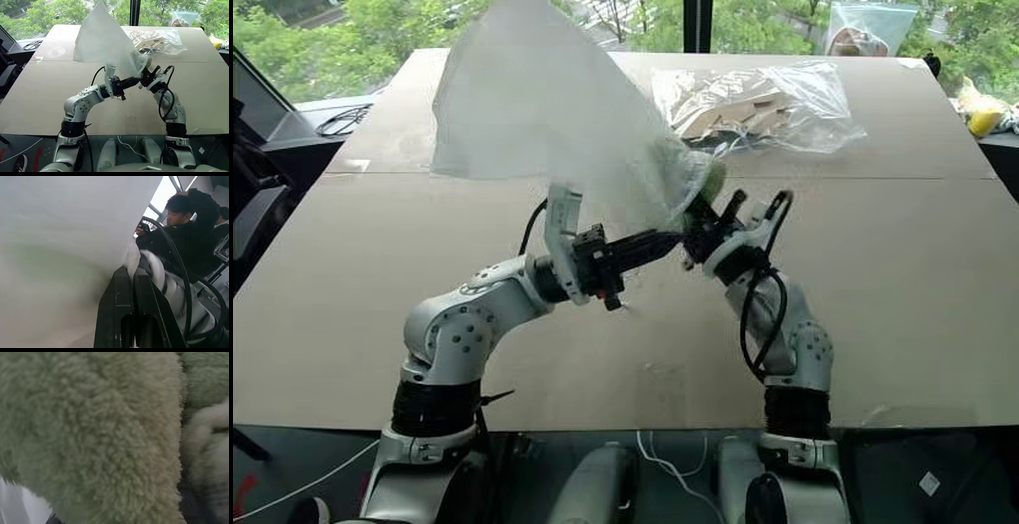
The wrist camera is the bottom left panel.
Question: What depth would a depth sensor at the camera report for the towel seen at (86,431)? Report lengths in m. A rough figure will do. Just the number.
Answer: 0.06

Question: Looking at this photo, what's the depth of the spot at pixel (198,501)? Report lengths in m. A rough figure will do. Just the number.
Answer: 0.07

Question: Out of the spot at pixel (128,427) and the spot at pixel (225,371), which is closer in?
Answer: spot at pixel (128,427)

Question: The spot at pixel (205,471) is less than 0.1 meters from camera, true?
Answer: Yes

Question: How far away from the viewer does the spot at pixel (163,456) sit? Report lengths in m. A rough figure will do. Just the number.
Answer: 0.06

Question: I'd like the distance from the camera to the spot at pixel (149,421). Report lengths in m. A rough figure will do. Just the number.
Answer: 0.06

